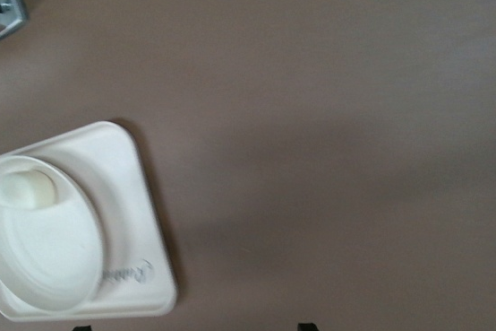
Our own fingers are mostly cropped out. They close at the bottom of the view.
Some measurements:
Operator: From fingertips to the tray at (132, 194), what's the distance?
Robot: 24 cm
